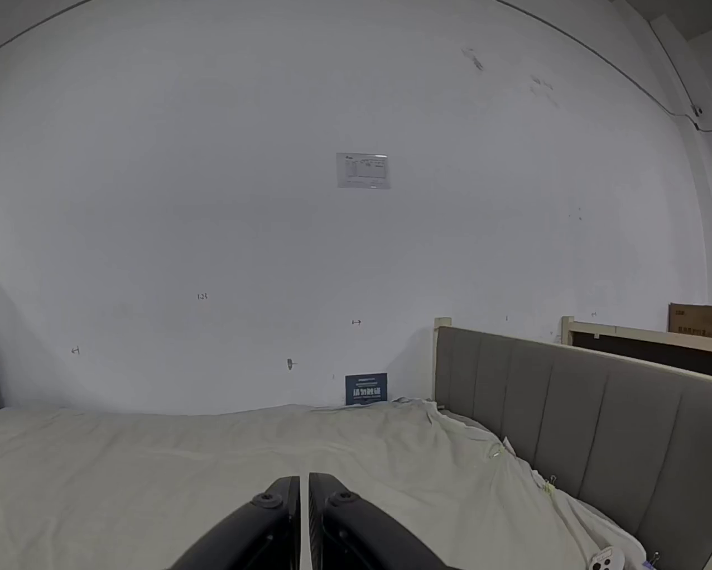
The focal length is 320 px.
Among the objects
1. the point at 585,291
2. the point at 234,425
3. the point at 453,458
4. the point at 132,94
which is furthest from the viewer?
the point at 585,291

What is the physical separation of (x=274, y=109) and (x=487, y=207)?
3.460 feet

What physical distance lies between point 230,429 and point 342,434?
1.218 ft

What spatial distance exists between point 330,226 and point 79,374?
1.277 m

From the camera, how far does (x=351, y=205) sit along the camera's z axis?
1288 mm

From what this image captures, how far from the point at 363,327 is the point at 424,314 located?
27.3 centimetres

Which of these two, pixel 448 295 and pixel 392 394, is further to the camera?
pixel 448 295

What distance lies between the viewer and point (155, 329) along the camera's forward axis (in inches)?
42.41

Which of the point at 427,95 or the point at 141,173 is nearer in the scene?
the point at 141,173

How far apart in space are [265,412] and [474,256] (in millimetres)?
1113

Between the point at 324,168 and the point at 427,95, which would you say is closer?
the point at 324,168

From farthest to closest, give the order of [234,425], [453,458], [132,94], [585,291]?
[585,291] > [132,94] > [234,425] > [453,458]

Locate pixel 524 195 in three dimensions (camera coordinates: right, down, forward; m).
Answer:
(0.873, -0.487, 1.488)

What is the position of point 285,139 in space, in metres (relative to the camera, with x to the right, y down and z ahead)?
(-0.276, -0.626, 1.246)

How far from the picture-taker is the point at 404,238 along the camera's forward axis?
52.24 inches

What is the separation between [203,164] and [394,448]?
49.45 inches

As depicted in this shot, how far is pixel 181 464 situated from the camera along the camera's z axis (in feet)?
2.057

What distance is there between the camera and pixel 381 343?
4.189 ft

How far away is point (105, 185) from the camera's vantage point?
1056 mm

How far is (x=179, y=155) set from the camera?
3.742 feet

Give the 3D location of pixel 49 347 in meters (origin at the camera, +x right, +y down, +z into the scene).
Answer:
(-1.371, 0.218, 0.948)

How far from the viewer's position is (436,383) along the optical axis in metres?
1.171

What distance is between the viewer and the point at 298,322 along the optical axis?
1.210 m
